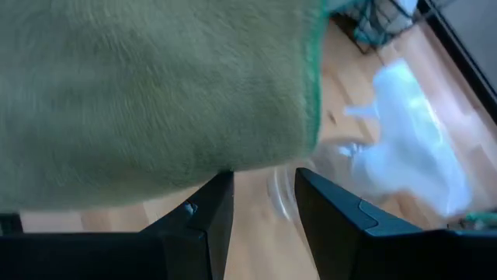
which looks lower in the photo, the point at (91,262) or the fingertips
In the photo, the point at (91,262) appears lower than the fingertips.
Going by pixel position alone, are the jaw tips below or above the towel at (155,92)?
The jaw tips appear below the towel at (155,92) in the photo.
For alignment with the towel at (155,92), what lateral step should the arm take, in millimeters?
Looks like 49 mm to the left.
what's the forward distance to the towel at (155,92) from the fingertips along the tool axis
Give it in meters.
About 0.008 m along the axis.
